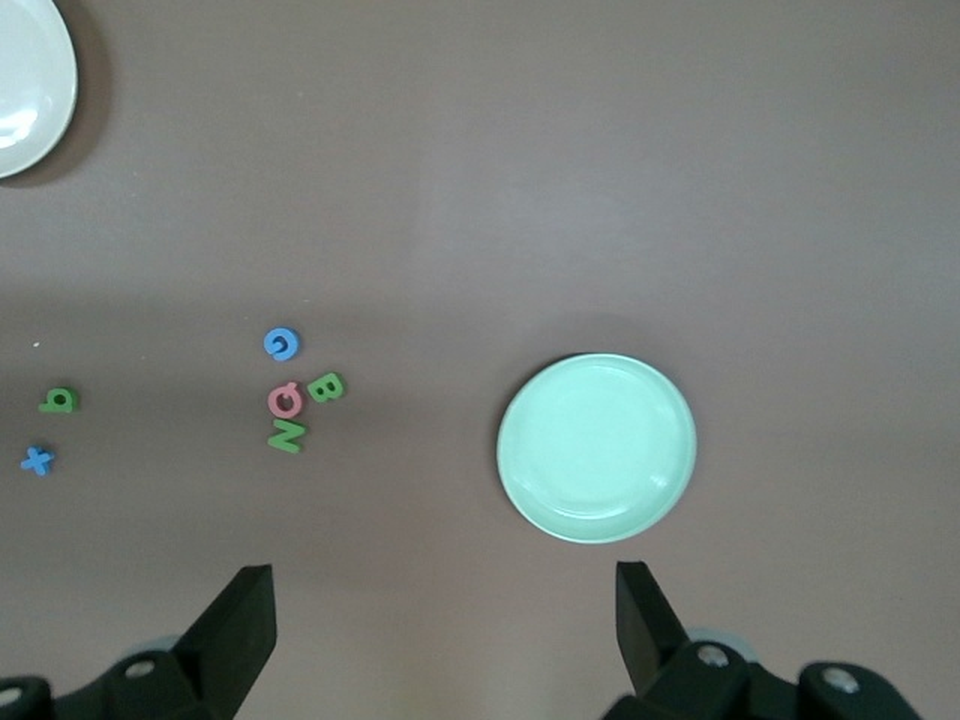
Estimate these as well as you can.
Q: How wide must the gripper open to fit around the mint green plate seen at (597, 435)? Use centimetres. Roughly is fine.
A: around 20 cm
